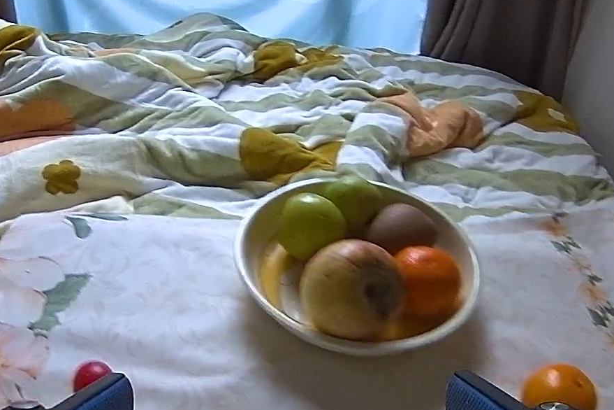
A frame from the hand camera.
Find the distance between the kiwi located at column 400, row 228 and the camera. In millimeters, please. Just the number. 412
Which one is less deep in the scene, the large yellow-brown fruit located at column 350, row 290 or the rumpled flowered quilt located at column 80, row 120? large yellow-brown fruit
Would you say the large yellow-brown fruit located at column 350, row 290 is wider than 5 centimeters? yep
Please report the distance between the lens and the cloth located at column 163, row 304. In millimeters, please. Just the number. 389
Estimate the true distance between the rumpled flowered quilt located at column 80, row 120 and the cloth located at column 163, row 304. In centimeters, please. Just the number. 64.9
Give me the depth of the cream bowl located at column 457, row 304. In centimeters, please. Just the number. 37.7
